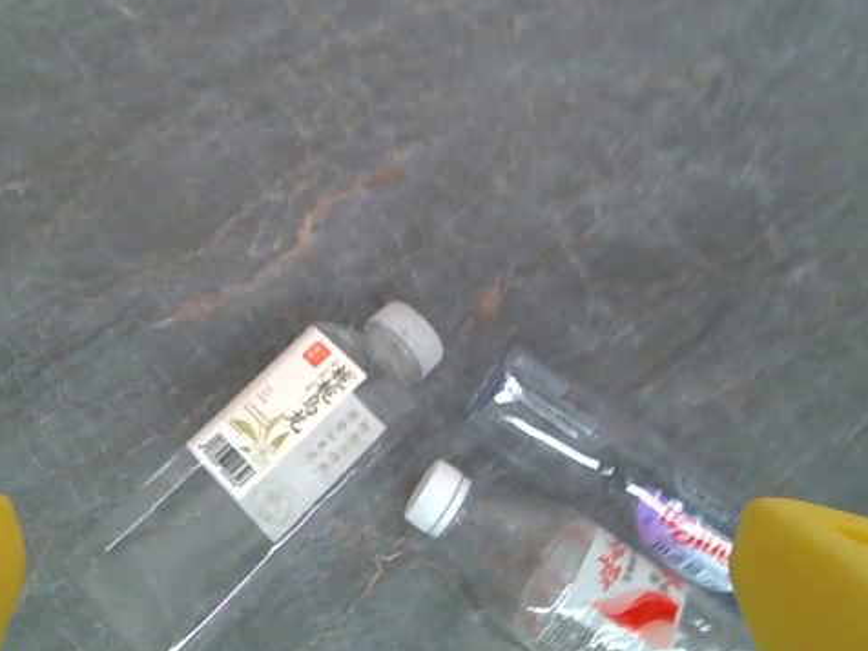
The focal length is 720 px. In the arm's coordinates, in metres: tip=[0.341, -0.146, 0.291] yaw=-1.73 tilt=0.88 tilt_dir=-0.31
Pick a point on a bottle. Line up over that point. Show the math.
Bottle: pixel (617, 622)
Spot straight below the gripper: (286, 565)
Offset right in the image ~ 0.134 m
Offset up in the image ~ -0.024 m
Image right, in the arm's axes = (cos(yaw), sin(yaw)) = (cos(-1.73), sin(-1.73)) = (-0.159, -0.987)
Image up, in the arm's axes = (-sin(yaw), cos(yaw)) = (0.987, -0.159)
Move = offset right * image right + offset up * image up = 0.134 * (-0.159, -0.987) + (-0.024) * (0.987, -0.159) = (-0.045, -0.128) m
New position = tip + move = (0.341, -0.146) + (-0.045, -0.128) = (0.296, -0.274) m
Distance to move = sqrt((-0.045)**2 + (-0.128)**2) = 0.136 m
Lined up before the move (within 0.02 m)? 0.136 >= 0.02, so no
